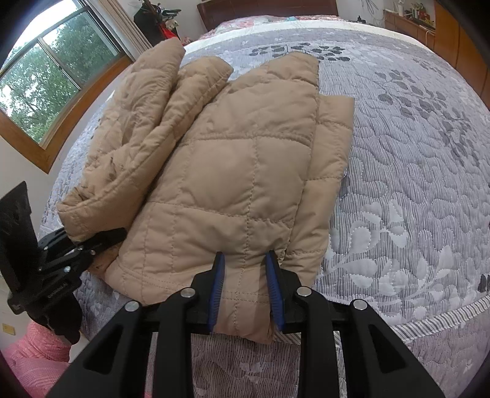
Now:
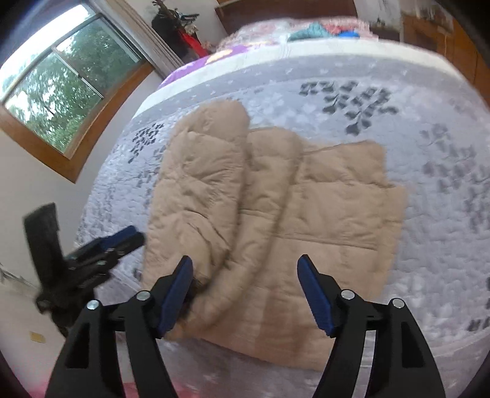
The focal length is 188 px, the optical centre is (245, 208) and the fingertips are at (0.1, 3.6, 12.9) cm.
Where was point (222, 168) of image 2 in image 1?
[146, 92]
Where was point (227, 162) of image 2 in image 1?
[152, 86]
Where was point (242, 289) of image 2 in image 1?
[135, 209]
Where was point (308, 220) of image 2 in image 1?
[215, 119]
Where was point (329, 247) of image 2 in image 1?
[237, 142]
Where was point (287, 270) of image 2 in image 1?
[183, 174]
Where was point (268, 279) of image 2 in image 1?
[164, 191]
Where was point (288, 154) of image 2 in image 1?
[206, 71]
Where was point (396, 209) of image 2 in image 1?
[338, 112]
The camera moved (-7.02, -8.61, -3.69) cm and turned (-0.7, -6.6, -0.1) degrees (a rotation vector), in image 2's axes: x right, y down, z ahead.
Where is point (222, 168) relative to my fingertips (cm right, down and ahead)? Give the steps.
Same point in image 1: (146, 92)
Lens distortion: too large to triangulate
Depth by eye ≈ 18.2 cm
Right of the camera = (x - centre x) · depth / focal length = (222 - 245) · 18.2 / 188 = -2.2 cm
Down from the camera = (y - centre y) · depth / focal length = (168 - 208) · 18.2 / 188 = -3.9 cm
From the fingertips = (right, down, depth) - fingertips = (-2.2, -3.9, 18.2) - (0.1, 3.6, 12.9) = (-2.3, -7.5, 5.3) cm
Would closing now pinch that exact spot? no
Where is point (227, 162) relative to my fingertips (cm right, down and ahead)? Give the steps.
Same point in image 1: (152, 86)
Lens distortion: too large to triangulate
Depth by eye ≈ 18.1 cm
Right of the camera ≈ -1.7 cm
Down from the camera ≈ -4.6 cm
From the fingertips = (right, down, depth) - fingertips = (-1.7, -4.6, 18.1) - (0.1, 3.6, 12.9) = (-1.8, -8.2, 5.2) cm
Would closing now pinch that exact spot? no
